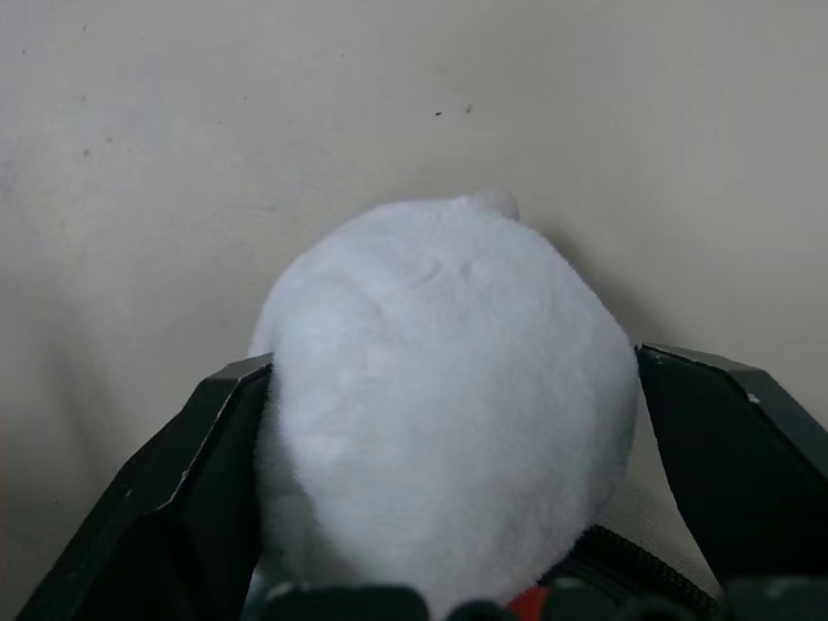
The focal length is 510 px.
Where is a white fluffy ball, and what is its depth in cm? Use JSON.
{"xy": [446, 400], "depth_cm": 7.2}
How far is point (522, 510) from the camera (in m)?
0.070
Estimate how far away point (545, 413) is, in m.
0.074
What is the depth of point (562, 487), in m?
0.073
